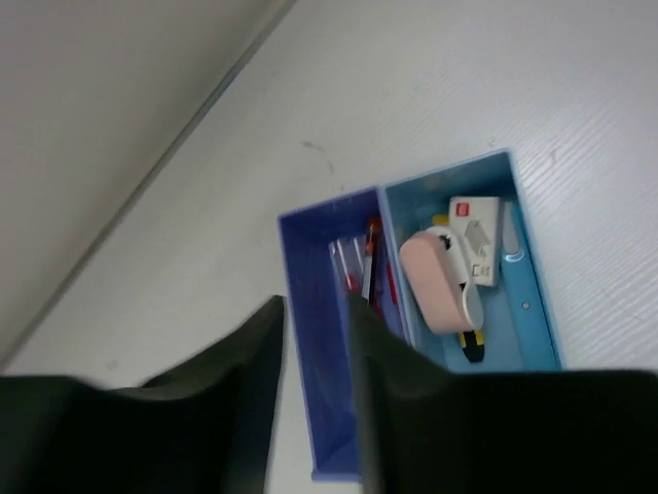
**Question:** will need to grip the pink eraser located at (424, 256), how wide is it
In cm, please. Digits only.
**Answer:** 2.7

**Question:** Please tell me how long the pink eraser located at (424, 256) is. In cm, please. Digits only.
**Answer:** 6.1

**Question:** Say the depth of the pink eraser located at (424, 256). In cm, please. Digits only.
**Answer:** 23.0

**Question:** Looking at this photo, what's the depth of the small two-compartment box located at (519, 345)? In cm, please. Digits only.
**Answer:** 26.3

